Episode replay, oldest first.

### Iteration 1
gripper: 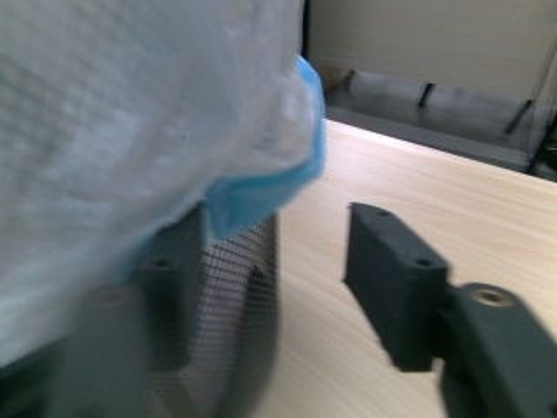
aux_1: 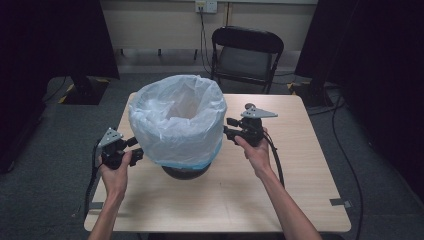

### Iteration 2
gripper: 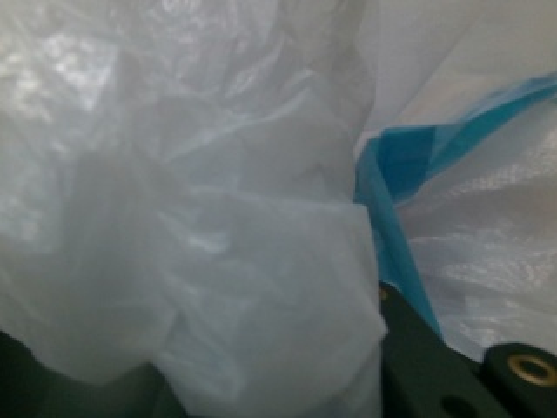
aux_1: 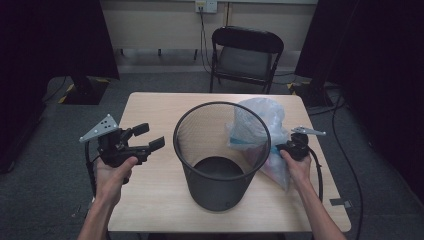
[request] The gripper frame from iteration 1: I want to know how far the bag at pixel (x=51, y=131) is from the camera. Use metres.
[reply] 0.074 m.
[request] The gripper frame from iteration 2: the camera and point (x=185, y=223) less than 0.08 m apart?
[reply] Yes.
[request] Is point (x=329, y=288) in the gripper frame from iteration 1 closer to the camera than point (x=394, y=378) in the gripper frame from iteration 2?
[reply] No.
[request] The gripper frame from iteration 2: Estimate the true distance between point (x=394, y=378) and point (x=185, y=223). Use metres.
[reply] 0.041 m.
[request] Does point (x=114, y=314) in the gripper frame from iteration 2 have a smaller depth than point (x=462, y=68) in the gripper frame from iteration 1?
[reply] Yes.
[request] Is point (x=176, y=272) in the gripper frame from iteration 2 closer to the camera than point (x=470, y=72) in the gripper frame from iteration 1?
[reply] Yes.
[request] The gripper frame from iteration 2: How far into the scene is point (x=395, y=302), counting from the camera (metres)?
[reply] 0.076 m.
